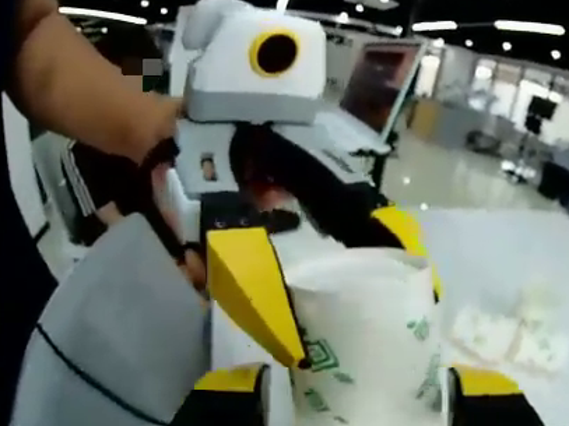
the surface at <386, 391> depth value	7.1 cm
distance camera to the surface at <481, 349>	28.3 cm
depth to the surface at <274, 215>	57.2 cm
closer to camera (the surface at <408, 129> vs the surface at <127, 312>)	the surface at <127, 312>
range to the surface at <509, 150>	378.6 cm
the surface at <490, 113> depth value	398.0 cm
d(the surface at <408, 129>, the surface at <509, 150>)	183.2 cm
